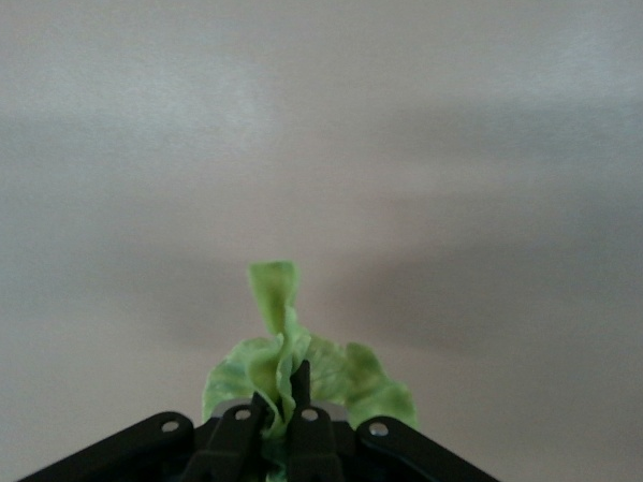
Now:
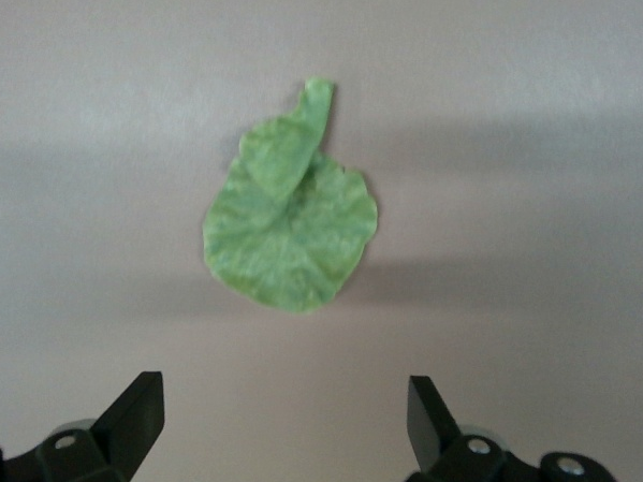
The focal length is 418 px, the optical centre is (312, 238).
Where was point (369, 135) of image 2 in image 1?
[325, 190]
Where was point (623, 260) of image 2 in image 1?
[555, 308]
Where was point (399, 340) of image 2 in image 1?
hidden
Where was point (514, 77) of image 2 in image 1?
[457, 143]
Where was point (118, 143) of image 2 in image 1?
[97, 188]
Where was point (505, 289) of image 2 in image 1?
[448, 330]
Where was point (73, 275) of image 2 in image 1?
[56, 303]
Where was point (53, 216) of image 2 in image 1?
[37, 250]
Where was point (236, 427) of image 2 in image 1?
hidden
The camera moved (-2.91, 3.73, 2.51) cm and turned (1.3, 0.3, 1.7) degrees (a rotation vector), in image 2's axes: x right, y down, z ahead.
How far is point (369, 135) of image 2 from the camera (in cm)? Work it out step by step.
In image 1: (325, 190)
Lens distortion: small
With the camera's turn undone = (325, 190) rotated by (-1.3, -0.3, -1.7) degrees = (321, 199)
Shift in y = 199 - 135 = 64 px
Pixels from centre = 199 - 238 = -39 px
Depth = (focal length * move down - pixels from centre * move ahead) / shift = (418 * 3.73 - (-39) * 2.51) / 64 = (1559.14 - (-97.89)) / 64 = 1657.03 / 64 = 25.9 cm
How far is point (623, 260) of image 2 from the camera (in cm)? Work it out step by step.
In image 1: (555, 308)
Lens distortion: small
With the camera's turn undone = (555, 308) rotated by (-1.3, -0.3, -1.7) degrees = (555, 310)
Shift in x = 555 - 623 = -68 px
Pixels from centre = 555 - 312 = 243 px
Depth = (focal length * move right - pixels from centre * move ahead) / shift = (418 * (-2.91) - 243 * 2.51) / (-68) = (-1216.38 - 609.93) / (-68) = -1826.31 / (-68) = 26.9 cm
